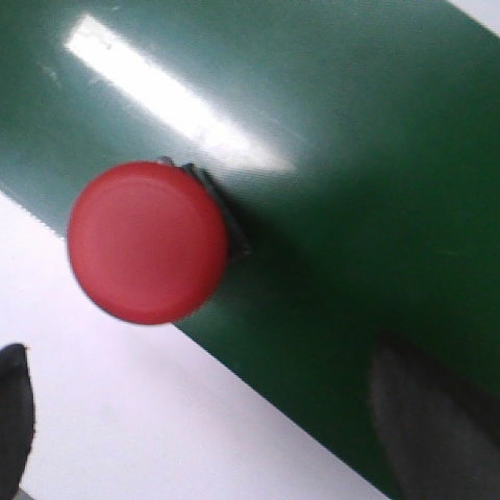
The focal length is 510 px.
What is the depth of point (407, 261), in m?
0.180
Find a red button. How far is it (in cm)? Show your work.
Position in the image: (148, 236)
Edge pixels: (147, 161), (147, 323)
Size in the image = 323 - 161 = 162 px
True size ≈ 3.1 cm
Distance from the camera = focal length * true size / size in the image = 510 * 3.1 / 162 = 9.8 cm
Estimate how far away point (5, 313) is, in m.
0.282
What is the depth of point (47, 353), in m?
0.281
